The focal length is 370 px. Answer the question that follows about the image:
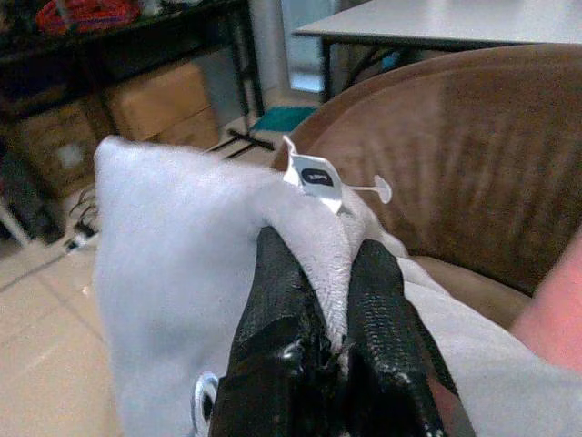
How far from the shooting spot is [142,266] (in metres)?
0.132

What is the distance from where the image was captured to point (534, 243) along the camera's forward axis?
1.934ft

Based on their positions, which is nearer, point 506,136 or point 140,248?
point 140,248

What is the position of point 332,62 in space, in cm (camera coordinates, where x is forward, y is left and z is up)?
(99.0, -10.5, 41.0)

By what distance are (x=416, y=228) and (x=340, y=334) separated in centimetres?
67.7

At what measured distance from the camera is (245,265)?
4.00 inches

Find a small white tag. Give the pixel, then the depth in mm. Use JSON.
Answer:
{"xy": [316, 174], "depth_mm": 98}

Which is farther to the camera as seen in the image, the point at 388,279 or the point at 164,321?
the point at 164,321

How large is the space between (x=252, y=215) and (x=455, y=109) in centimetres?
62.2

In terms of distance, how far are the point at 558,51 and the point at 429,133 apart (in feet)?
0.717

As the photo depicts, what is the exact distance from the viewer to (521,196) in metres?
0.584

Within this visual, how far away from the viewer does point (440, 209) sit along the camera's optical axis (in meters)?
0.665

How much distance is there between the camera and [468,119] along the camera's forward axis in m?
0.609

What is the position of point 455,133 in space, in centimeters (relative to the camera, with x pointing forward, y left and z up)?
(62.0, -27.2, 13.8)

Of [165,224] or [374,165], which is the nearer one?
[165,224]

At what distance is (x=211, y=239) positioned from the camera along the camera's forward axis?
0.353 feet

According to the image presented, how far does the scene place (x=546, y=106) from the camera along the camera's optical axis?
1.820 ft

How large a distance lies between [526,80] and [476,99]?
0.236 ft
